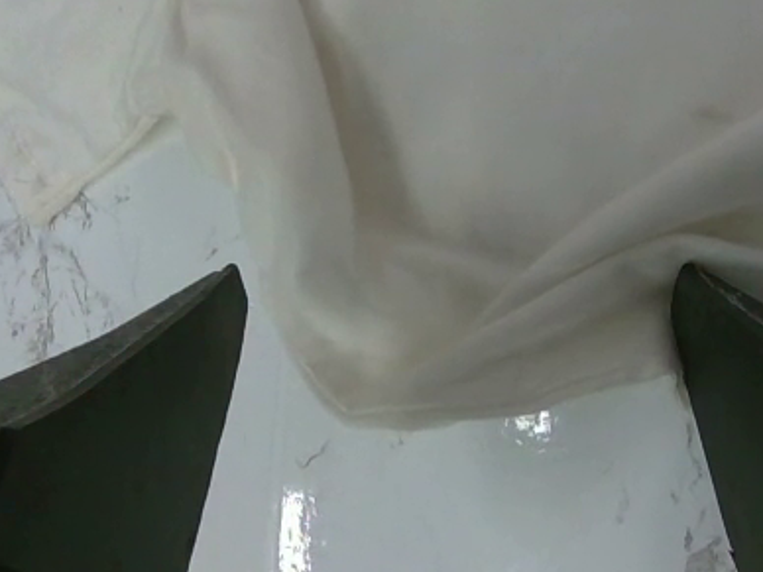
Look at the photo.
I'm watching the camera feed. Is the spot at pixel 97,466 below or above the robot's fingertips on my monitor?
Below

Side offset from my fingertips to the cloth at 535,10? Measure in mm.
Right: 16 mm

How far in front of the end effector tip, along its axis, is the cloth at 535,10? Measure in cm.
5.0 cm

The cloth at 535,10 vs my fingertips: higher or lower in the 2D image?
Higher

